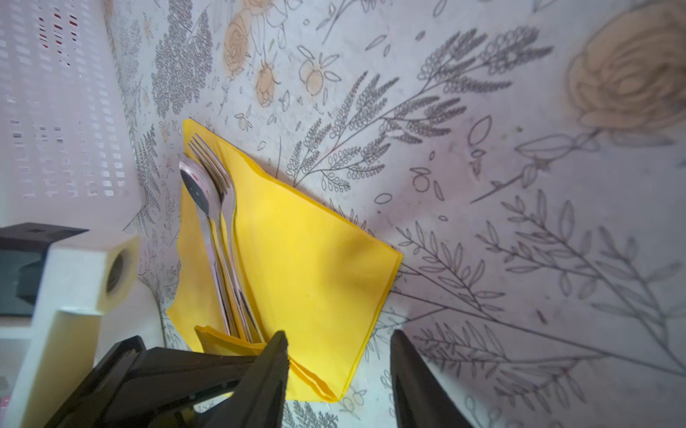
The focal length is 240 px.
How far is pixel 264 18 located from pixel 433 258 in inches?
5.62

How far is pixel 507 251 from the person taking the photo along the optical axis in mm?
74

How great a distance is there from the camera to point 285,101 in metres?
0.128

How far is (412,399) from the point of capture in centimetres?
6.9

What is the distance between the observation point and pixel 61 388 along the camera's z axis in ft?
0.368

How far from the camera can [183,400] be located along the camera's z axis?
0.397 ft

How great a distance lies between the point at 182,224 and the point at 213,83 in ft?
0.422

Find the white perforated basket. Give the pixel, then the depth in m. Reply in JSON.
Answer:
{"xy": [55, 111], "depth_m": 0.243}

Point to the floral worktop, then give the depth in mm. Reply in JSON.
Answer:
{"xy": [520, 222], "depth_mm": 72}

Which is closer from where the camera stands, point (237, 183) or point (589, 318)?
point (589, 318)

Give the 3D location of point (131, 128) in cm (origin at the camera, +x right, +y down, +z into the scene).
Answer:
(-26.3, -9.5, 30.5)

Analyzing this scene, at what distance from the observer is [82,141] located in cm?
25.6

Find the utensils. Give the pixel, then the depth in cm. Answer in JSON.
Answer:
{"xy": [228, 208], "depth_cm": 17.1}

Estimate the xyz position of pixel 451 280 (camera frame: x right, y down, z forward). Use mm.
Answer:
(40, 24, 86)

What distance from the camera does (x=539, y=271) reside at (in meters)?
0.070

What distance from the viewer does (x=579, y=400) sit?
2.68 inches

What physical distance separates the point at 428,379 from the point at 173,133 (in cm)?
26.5

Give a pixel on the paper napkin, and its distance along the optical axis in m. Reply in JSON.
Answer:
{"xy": [304, 266], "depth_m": 0.128}

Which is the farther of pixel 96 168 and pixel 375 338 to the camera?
pixel 96 168

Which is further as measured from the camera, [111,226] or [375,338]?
[111,226]

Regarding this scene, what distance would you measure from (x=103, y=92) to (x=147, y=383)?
327 mm
